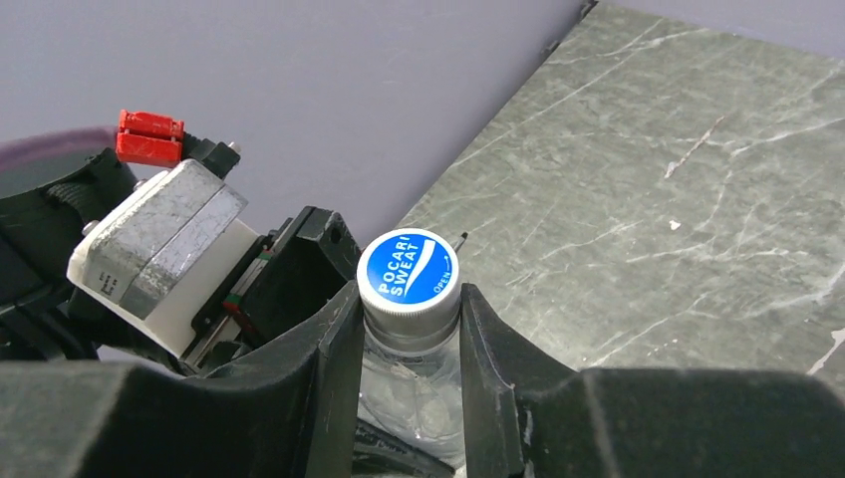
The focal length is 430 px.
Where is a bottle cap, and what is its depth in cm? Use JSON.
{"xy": [409, 283], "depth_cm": 11.8}
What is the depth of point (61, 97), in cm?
39.3
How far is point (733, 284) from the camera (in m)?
0.45
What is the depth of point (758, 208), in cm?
47.2
